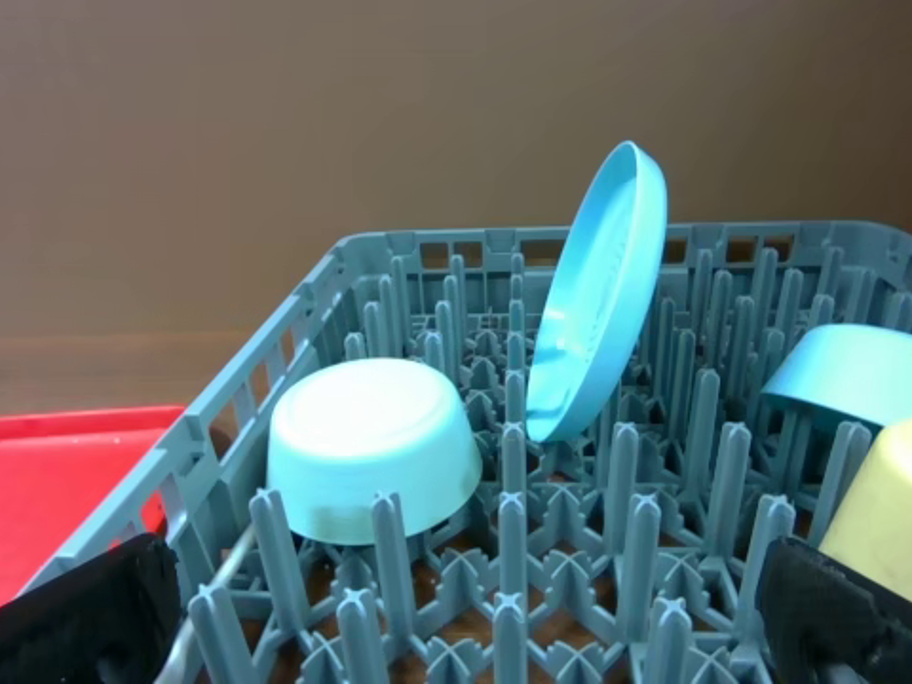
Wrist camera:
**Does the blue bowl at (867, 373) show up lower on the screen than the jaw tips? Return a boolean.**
false

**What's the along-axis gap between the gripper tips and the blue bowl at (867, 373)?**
7.4 in

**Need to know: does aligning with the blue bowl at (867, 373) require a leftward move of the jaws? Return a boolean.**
false

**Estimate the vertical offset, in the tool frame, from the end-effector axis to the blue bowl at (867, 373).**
down 2.5 in

